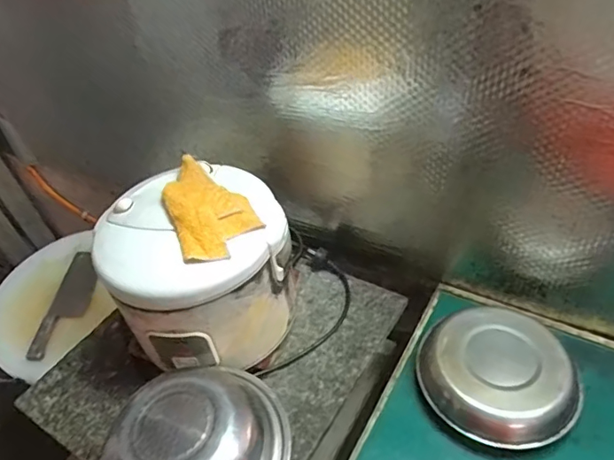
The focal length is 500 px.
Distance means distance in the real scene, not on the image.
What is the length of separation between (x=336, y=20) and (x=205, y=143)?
1.352 feet

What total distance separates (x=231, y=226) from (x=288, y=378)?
10.19 inches

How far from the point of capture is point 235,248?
0.626m

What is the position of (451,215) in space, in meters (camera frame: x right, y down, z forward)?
(0.249, -0.025, 0.870)

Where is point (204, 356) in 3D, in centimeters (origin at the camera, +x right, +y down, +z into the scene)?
(-14.0, 17.3, 68.7)

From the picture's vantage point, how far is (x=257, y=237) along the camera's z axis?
0.651m

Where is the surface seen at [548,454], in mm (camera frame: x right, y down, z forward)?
(303, 281, 631)

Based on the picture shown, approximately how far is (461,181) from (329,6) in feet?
1.197

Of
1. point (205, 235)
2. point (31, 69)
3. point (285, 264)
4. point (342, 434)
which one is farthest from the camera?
point (31, 69)

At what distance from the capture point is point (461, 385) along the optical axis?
0.652 metres

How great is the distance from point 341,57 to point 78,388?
0.641 m

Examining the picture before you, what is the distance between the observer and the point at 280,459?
0.584 metres

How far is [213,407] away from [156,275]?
6.72 inches

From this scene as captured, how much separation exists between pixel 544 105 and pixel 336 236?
0.450m

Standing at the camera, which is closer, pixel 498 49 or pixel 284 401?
pixel 498 49

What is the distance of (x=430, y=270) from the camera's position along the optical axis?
89.6 centimetres

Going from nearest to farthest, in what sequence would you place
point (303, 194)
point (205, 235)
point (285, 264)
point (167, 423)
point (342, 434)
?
1. point (167, 423)
2. point (205, 235)
3. point (285, 264)
4. point (342, 434)
5. point (303, 194)

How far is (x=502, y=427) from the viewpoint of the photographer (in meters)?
0.645

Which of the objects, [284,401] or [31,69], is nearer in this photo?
[284,401]

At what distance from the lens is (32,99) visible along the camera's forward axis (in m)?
1.297

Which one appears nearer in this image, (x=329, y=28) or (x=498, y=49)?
(x=498, y=49)

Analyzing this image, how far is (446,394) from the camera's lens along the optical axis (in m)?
0.677

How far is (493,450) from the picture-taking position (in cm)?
63.9
